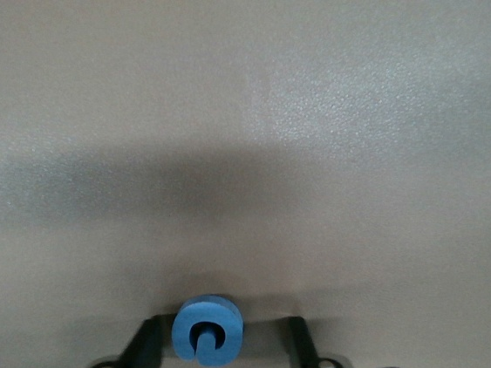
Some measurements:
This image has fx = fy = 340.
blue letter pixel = (207,330)
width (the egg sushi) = egg sushi not found
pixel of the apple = not in the image
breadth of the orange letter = not found
